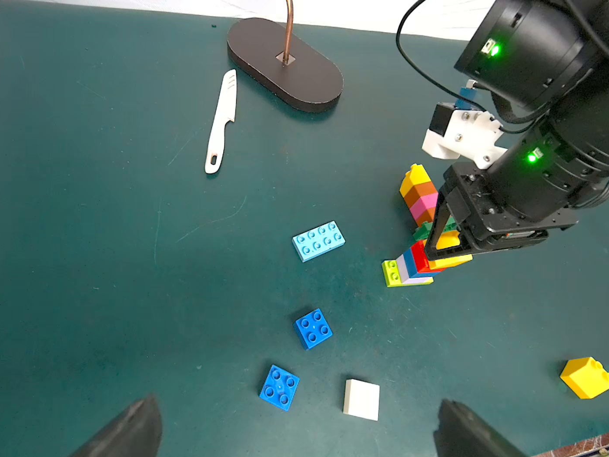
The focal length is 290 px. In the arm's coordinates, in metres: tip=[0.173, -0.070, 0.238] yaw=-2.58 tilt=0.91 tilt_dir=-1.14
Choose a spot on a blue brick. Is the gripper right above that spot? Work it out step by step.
Blue brick: at (282, 383)
Going straight down, the gripper lands at: (260, 404)
Error right in the picture: about 0.021 m
Error up in the picture: about 0.018 m
Picture right, in the arm's axes = (cos(yaw), sin(yaw)) = (cos(-2.58), sin(-2.58)) = (-0.846, -0.533)
Picture up, in the arm's axes = (-sin(yaw), cos(yaw)) = (0.533, -0.846)
Move = error right * picture right + error up * picture up = 0.021 * (-0.846, -0.533) + 0.018 * (0.533, -0.846) = (-0.008, -0.026) m
Target = tip + move = (0.173, -0.070) + (-0.008, -0.026) = (0.165, -0.096) m
Distance to move = sqrt((-0.008)^2 + (-0.026)^2) = 0.027 m
Lined up (within 0.02 m)? 0.027 >= 0.02, so no
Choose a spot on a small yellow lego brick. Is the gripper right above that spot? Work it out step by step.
Small yellow lego brick: at (586, 378)
Going straight down, the gripper lands at: (260, 404)
Error right in the picture: about 0.384 m
Error up in the picture: about 0.026 m
Picture right, in the arm's axes = (cos(yaw), sin(yaw)) = (cos(-2.58), sin(-2.58)) = (-0.846, -0.533)
Picture up, in the arm's axes = (-sin(yaw), cos(yaw)) = (0.533, -0.846)
Move = error right * picture right + error up * picture up = 0.384 * (-0.846, -0.533) + 0.026 * (0.533, -0.846) = (-0.311, -0.227) m
Target = tip + move = (0.173, -0.070) + (-0.311, -0.227) = (-0.138, -0.297) m
Distance to move = sqrt((-0.311)^2 + (-0.227)^2) = 0.385 m
Lined up (within 0.02 m)? 0.385 >= 0.02, so no
